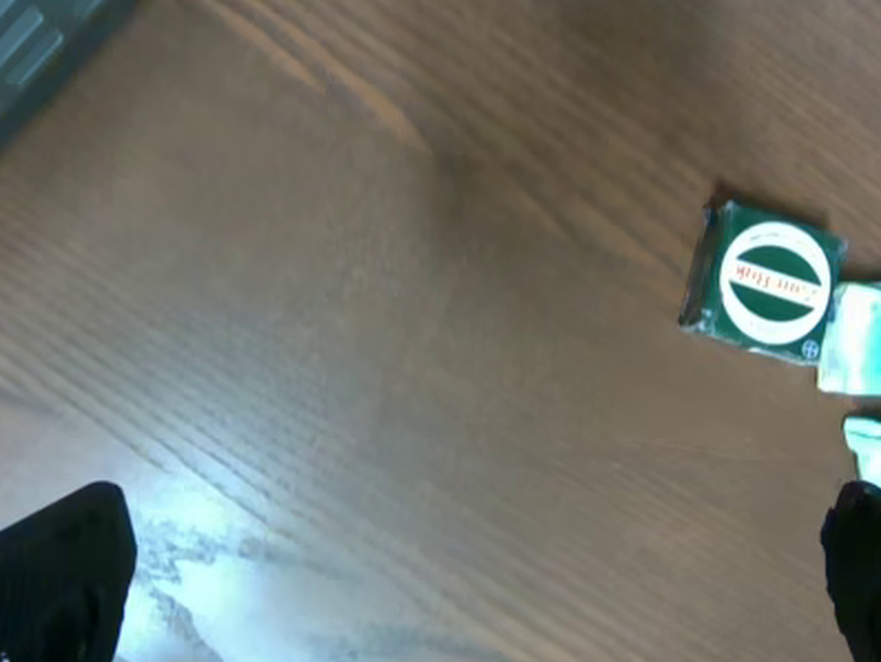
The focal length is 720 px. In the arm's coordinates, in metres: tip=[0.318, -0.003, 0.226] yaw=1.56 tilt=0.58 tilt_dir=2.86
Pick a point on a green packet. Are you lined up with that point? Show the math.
Green packet: at (764, 271)
Going straight down, the gripper lands at: (379, 397)
Offset right in the image ~ 0.173 m
Offset up in the image ~ 0.060 m
Image right, in the arm's axes = (cos(yaw), sin(yaw)) = (cos(1.56), sin(1.56)) = (0.011, 1.000)
Image up, in the arm's axes = (-sin(yaw), cos(yaw)) = (-1.000, 0.011)
Move = offset right * image right + offset up * image up = 0.173 * (0.011, 1.000) + 0.060 * (-1.000, 0.011) = (-0.058, 0.174) m
New position = tip + move = (0.318, -0.003) + (-0.058, 0.174) = (0.260, 0.171) m
Distance to move = sqrt((-0.058)**2 + 0.174**2) = 0.183 m
Lined up (within 0.02 m)? 0.183 >= 0.02, so no
